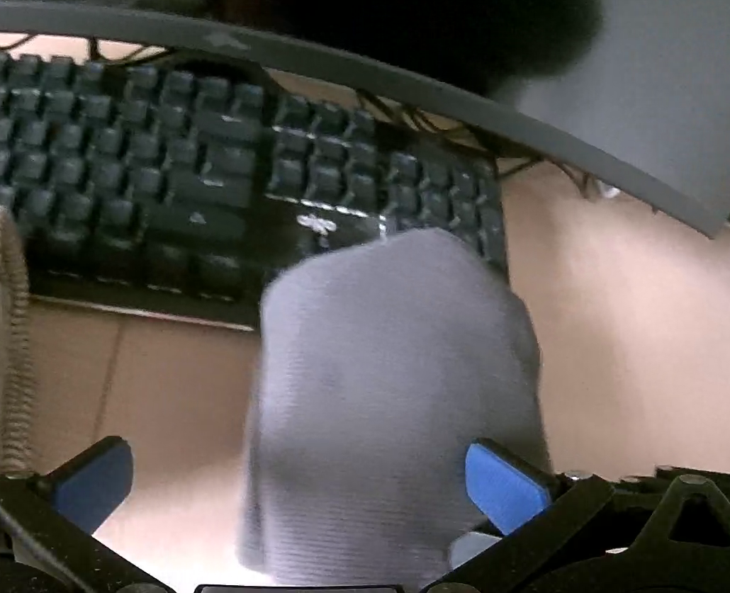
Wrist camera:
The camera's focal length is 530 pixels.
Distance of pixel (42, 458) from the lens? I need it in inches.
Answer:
Approximately 7 inches
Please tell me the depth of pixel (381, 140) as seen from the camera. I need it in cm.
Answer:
Approximately 29 centimetres
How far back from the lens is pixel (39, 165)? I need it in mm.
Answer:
Approximately 199 millimetres
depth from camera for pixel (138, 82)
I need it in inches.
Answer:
Approximately 9 inches
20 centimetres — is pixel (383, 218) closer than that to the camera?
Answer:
Nope
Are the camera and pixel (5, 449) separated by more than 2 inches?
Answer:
Yep
